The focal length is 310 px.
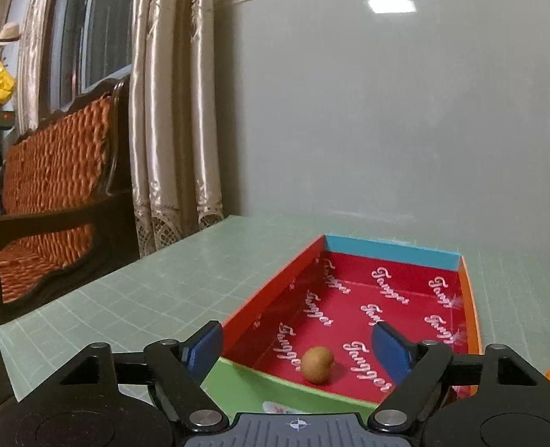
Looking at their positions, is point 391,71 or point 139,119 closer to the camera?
point 391,71

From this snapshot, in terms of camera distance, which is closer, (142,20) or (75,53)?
(142,20)

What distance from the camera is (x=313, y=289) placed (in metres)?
0.352

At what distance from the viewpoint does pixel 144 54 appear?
60.1cm

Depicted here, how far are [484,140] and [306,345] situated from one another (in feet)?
1.534

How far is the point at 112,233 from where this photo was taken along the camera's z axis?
73.0cm

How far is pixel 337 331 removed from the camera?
10.95 inches

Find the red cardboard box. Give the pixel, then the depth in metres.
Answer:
[474,318], 0.188 metres

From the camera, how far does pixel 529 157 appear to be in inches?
16.23

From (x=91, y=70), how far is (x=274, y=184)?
1166 mm

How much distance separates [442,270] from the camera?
1.026ft

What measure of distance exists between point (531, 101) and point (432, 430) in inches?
23.39

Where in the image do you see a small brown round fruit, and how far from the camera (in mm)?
[318, 364], 208 mm

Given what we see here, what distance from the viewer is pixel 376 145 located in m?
0.564

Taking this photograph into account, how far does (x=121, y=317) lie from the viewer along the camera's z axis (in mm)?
308

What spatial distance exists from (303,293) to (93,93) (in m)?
0.968

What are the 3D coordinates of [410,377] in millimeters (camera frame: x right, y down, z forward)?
(36, 41, 72)

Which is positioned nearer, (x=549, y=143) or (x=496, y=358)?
(x=496, y=358)

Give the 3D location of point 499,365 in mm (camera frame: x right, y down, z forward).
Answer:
(69, 43, 72)
